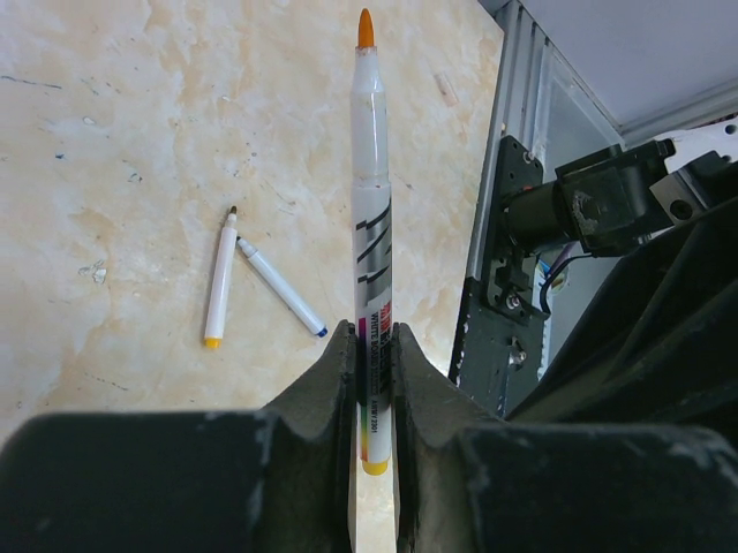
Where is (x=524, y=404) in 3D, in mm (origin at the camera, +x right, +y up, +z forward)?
(36, -31, 108)

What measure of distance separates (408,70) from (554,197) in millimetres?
176

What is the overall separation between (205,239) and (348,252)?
105mm

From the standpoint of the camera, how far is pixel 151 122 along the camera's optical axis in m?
0.260

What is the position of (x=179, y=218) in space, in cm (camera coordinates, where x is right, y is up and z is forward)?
(-11.4, 3.4, 26.0)

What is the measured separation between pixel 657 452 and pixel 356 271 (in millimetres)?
88

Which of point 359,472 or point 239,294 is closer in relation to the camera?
point 239,294

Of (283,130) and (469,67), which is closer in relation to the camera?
(283,130)

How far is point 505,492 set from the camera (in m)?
0.032

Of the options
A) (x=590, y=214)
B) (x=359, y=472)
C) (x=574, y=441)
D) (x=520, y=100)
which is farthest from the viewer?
(x=520, y=100)

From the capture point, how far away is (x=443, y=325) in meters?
0.385

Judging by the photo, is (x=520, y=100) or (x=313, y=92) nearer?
(x=313, y=92)

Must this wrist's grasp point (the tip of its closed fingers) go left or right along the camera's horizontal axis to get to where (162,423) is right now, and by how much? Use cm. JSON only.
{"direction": "left", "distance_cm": 1.7}

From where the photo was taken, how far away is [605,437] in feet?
0.110

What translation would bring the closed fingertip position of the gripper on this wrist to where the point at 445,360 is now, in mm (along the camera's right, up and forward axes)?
(59, -51, 230)

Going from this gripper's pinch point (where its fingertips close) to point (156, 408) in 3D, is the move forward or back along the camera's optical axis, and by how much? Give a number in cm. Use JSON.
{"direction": "forward", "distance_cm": 8.7}

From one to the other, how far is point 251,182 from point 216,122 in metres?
0.043

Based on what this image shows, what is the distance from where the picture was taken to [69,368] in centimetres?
21.5

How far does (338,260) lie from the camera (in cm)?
32.7

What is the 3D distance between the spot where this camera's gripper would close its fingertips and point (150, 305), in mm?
154

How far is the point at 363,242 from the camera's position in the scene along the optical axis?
0.363 ft

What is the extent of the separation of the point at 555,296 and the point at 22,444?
0.520 meters

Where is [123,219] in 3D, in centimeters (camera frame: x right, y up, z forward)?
(-13.6, 3.1, 24.2)

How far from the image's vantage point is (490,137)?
48.3 cm

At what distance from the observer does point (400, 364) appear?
0.357 ft

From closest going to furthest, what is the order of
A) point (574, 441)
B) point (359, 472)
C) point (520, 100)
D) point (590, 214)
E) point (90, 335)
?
point (574, 441), point (90, 335), point (359, 472), point (590, 214), point (520, 100)

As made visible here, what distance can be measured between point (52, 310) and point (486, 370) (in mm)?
324
